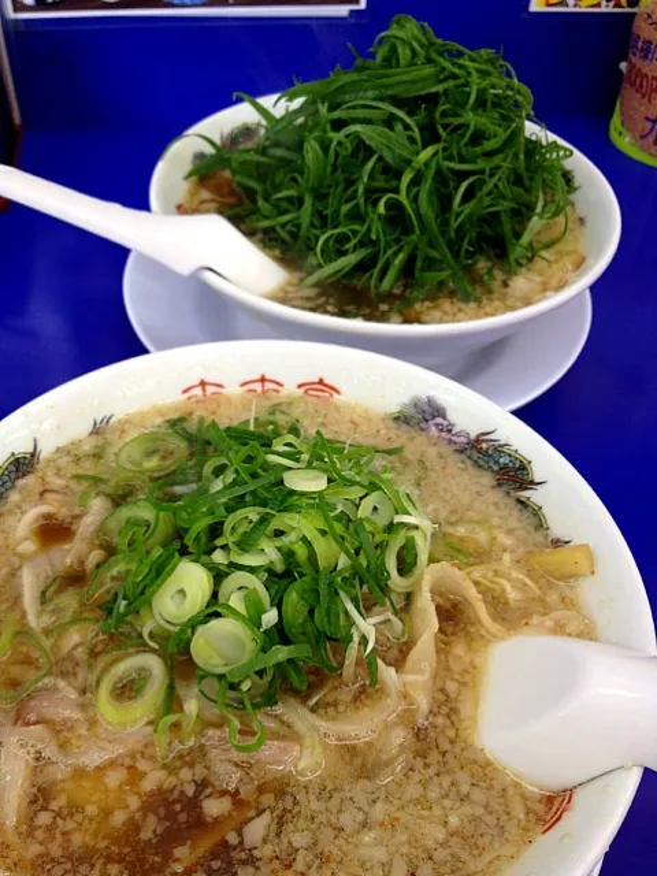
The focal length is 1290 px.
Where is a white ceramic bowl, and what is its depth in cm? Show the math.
Pixel: (379, 334)
Endpoints: (153, 211), (585, 289)
Size in pixels = √((585 - 153)² + (289 - 211)²) = 439 px
Real size ≈ 18.7 cm
Distance from the camera = focal length · real size / size in pixels = 1290 · 18.7 / 439 = 54.9 cm
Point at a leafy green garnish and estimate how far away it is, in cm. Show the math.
Pixel: (404, 171)
Endpoints: (188, 177), (563, 163)
Size in pixels = √((563 - 188)² + (177 - 163)²) = 375 px
Real size ≈ 16.9 cm
Distance from the camera = focal length · real size / size in pixels = 1290 · 16.9 / 375 = 58.1 cm
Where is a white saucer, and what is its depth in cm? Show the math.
Pixel: (481, 371)
Endpoints: (123, 297), (575, 359)
Size in pixels = √((575 - 123)² + (359 - 297)²) = 456 px
Real size ≈ 21.1 cm
Distance from the camera = focal length · real size / size in pixels = 1290 · 21.1 / 456 = 59.7 cm
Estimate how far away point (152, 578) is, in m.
0.42
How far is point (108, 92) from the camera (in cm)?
76.0
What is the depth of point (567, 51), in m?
0.77
